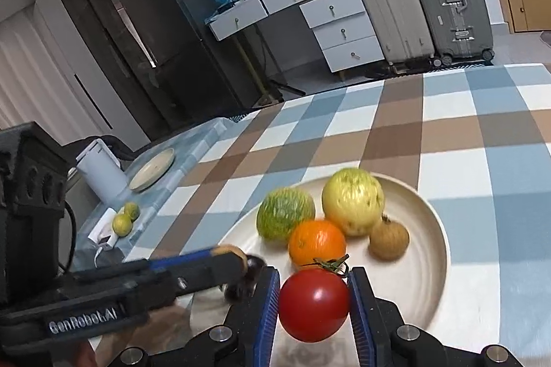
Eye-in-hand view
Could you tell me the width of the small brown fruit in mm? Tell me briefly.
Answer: Looks like 27 millimeters.
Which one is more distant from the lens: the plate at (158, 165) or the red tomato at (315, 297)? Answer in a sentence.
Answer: The more distant is the plate.
